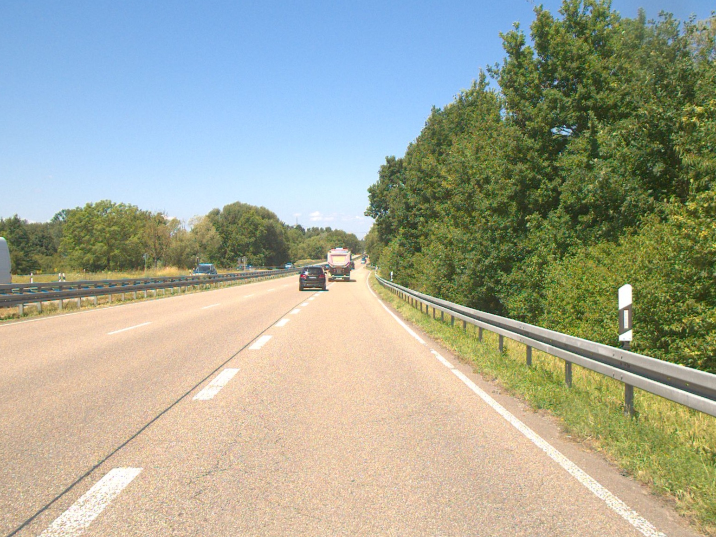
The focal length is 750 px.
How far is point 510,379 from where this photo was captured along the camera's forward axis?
33.0 feet

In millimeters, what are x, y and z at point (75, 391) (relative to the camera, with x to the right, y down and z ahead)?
(-3579, 1481, 9494)

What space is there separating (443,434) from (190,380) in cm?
454

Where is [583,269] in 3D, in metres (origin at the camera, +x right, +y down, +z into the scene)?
(5.04, 0.02, 16.80)

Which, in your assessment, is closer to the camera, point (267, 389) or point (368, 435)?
point (368, 435)

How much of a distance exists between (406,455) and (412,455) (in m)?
0.06

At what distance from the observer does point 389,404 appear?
877 cm

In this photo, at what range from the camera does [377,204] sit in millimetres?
79799

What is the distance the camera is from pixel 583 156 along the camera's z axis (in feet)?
63.5

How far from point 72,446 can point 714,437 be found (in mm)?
5541

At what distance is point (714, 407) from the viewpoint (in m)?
6.23

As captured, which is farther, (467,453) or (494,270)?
(494,270)

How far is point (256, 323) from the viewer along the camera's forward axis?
21.4 m

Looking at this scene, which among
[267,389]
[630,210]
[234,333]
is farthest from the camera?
[234,333]

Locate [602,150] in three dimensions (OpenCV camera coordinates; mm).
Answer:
(6349, -2926, 19447)

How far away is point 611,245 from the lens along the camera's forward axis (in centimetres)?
1514

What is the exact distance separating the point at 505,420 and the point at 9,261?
26720mm

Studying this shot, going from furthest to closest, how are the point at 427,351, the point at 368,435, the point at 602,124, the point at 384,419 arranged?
the point at 602,124 > the point at 427,351 > the point at 384,419 > the point at 368,435

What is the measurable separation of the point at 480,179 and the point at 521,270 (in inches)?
136

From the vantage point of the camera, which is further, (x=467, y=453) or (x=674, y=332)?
(x=674, y=332)

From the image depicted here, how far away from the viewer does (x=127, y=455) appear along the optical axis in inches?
245

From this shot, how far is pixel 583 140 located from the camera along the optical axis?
19643mm

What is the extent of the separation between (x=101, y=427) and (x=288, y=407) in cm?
207
